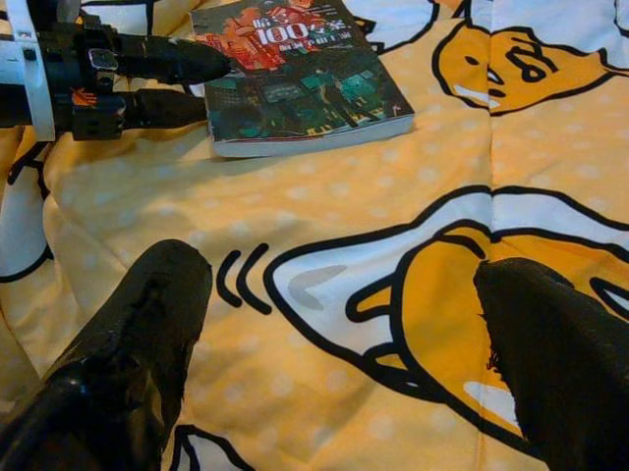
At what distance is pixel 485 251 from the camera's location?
21.8cm

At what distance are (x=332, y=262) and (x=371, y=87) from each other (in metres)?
0.153

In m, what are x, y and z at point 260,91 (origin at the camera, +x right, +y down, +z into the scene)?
(-0.040, -0.109, 0.305)

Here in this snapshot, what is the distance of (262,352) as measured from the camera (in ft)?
0.697

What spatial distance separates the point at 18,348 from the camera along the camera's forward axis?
33.7 centimetres

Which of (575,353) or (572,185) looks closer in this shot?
(575,353)

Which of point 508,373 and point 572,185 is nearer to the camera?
point 508,373

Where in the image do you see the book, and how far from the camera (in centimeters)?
[294,78], 31.4 centimeters

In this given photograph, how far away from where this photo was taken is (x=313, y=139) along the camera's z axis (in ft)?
0.913

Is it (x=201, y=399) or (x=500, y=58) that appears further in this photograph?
(x=500, y=58)

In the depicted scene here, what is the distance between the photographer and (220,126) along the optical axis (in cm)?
28.3

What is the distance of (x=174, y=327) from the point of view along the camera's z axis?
3.06 inches

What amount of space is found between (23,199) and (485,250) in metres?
0.325

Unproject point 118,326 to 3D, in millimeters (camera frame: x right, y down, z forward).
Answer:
(-32, 15, 65)

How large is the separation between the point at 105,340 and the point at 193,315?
28 mm

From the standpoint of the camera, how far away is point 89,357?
0.058 meters

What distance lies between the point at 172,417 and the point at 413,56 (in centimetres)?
33.9

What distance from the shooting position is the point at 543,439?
76 mm
